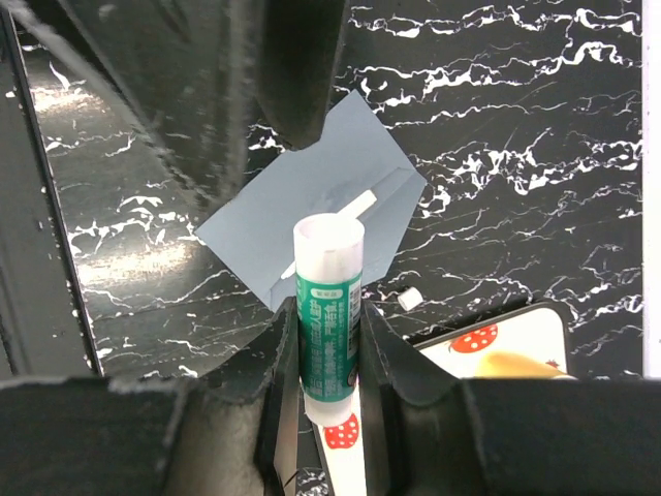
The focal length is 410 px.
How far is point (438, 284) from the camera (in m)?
0.480
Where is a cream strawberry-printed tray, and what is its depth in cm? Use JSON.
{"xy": [520, 343], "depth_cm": 52.2}
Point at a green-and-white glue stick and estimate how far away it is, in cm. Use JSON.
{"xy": [326, 238], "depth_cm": 10.8}
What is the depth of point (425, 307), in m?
0.479
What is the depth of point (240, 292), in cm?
41.3
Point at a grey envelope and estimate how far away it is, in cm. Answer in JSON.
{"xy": [354, 159], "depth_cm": 42.6}
